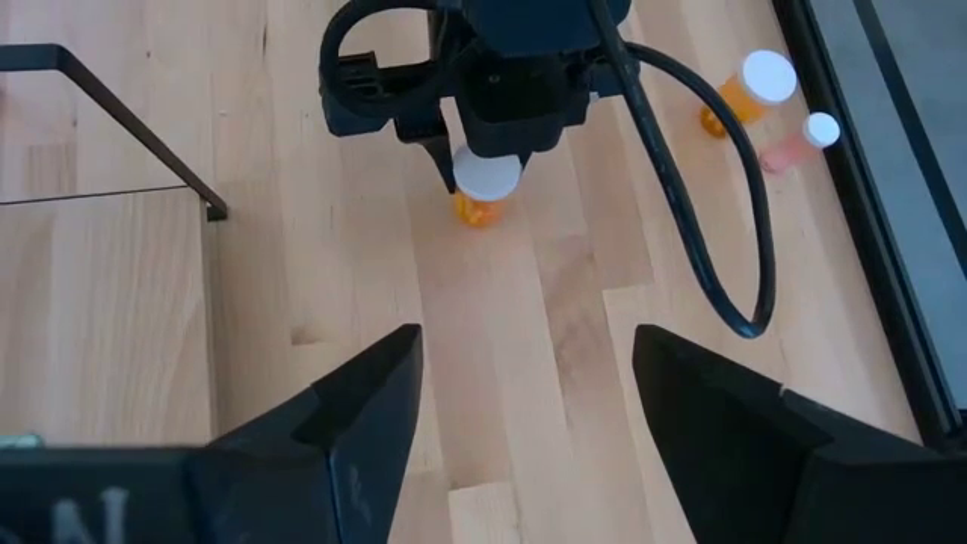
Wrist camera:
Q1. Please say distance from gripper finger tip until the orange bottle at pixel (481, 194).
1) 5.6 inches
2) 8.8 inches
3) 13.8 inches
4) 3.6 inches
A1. 2)

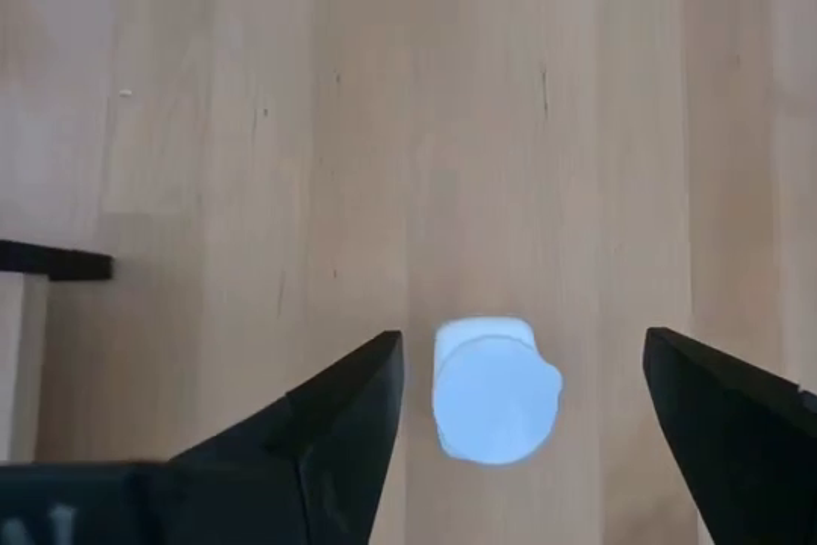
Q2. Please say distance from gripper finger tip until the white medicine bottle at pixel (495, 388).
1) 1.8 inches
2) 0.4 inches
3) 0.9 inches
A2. 1)

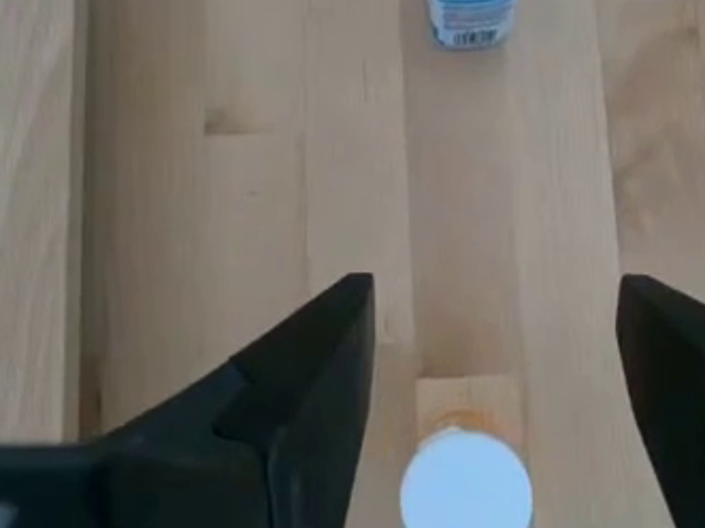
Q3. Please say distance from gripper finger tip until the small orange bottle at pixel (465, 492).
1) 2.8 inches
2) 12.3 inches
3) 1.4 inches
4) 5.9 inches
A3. 4)

